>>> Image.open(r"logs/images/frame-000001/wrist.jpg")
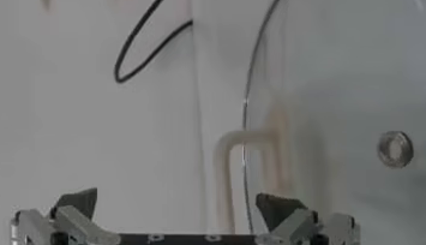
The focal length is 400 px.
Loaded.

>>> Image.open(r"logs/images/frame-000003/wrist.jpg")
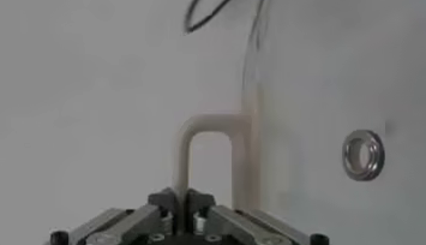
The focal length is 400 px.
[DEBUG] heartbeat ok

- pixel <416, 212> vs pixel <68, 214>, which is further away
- Pixel <68, 214>
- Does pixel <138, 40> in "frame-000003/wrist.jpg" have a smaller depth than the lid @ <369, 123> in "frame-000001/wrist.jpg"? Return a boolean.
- False
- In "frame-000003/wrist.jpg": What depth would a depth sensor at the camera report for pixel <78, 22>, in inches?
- Roughly 20.9 inches
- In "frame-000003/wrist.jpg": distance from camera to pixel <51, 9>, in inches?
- Roughly 20.6 inches
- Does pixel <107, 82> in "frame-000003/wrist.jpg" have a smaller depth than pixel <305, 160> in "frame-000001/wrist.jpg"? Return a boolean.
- False
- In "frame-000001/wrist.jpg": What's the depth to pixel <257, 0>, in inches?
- Roughly 13.8 inches
